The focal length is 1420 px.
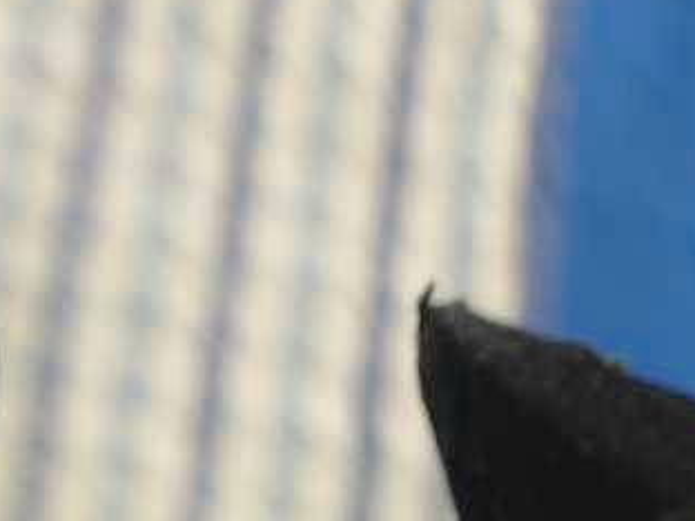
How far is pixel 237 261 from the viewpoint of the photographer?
0.240m

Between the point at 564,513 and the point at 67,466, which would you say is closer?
the point at 564,513

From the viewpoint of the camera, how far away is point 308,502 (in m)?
0.231

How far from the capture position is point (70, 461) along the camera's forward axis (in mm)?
222

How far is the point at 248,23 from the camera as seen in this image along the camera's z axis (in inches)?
9.96

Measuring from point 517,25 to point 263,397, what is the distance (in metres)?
0.086

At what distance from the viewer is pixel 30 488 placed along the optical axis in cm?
21.9

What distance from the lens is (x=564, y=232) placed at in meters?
0.256

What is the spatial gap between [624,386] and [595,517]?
2.0 centimetres

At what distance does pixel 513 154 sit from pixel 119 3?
75 mm

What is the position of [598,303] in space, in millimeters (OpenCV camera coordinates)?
(43, 8, 252)

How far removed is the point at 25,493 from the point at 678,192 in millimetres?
128

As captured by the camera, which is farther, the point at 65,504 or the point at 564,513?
the point at 65,504

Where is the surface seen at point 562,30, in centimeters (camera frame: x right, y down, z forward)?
(4.0, -4.3, 26.9)

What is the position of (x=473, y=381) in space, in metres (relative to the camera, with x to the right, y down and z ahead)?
(0.013, 0.012, 0.145)

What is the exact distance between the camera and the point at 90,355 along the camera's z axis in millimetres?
228

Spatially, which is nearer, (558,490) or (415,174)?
(558,490)

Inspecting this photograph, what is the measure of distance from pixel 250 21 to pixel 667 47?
3.10 inches

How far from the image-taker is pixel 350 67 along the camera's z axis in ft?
0.839

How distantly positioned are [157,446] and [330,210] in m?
0.052

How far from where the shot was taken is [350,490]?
234mm
